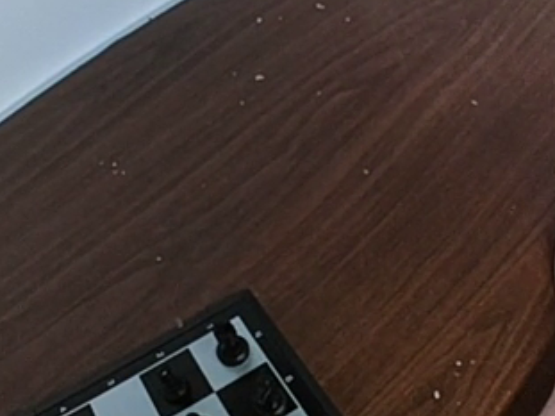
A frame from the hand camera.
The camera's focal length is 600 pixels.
[request] I want to know how far the spot at pixel 18,154 is from the camera.
(A) 1.03 m
(B) 0.47 m
[reply] B
[request] Which has more distance from the camera: the spot at pixel 0,138 or the spot at pixel 47,290?
(A) the spot at pixel 47,290
(B) the spot at pixel 0,138
[reply] B
[request] Find the depth of the spot at pixel 95,97.
(A) 0.50 m
(B) 1.10 m
[reply] A
[request] What depth would a depth sensor at the camera report for the spot at pixel 259,8?
(A) 0.55 m
(B) 0.39 m
(C) 0.27 m
[reply] A
[request] How far is the spot at pixel 27,29 away from the spot at pixel 0,138?
(A) 0.11 m
(B) 0.23 m
(C) 0.05 m
(D) 0.50 m
[reply] A
[request] What's the depth to the spot at pixel 193,188?
(A) 0.27 m
(B) 0.65 m
(C) 0.42 m
[reply] C
